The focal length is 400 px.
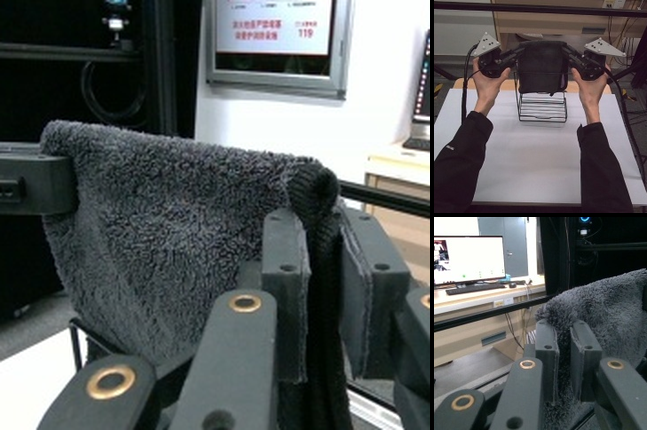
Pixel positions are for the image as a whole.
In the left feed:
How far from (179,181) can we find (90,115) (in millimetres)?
1443

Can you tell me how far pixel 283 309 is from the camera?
0.076 meters

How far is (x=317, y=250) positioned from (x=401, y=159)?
1281 millimetres

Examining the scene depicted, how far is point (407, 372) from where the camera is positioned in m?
0.068

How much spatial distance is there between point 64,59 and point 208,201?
4.414 feet

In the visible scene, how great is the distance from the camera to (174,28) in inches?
56.36

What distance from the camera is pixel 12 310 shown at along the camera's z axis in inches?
64.07

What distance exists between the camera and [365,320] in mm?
77

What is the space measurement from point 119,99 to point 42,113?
0.277 metres

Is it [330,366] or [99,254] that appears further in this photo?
[99,254]

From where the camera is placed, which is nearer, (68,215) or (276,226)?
(276,226)

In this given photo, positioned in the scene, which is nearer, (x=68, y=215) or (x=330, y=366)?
(x=330, y=366)

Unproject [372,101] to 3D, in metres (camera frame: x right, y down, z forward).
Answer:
(0.533, -0.388, 1.273)

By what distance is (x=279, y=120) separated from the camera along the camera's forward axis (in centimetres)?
149.5

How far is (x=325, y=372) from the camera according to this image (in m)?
0.092

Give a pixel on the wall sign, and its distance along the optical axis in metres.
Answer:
[276,39], 1.400 metres

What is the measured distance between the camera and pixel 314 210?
3.91 inches

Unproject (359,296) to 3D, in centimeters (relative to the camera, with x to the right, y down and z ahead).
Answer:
(3.0, 1.7, 7.9)
